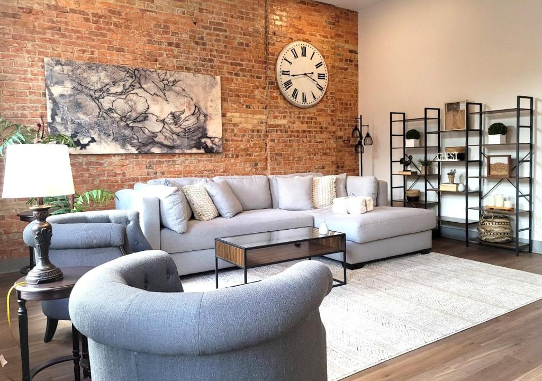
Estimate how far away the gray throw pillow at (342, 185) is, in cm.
559.0
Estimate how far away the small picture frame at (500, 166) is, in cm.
505.1
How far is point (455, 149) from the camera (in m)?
5.480
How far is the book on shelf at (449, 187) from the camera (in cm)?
555.1
